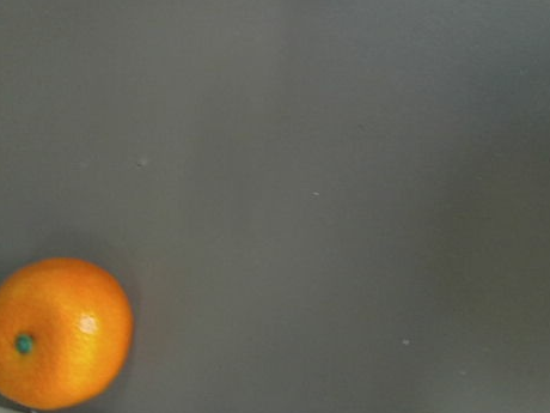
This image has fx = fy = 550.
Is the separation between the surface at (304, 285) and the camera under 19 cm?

No.

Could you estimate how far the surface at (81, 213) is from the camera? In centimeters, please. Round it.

31 cm.

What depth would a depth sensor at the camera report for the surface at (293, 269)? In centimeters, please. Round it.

29 cm.

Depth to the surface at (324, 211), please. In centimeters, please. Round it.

29 cm.

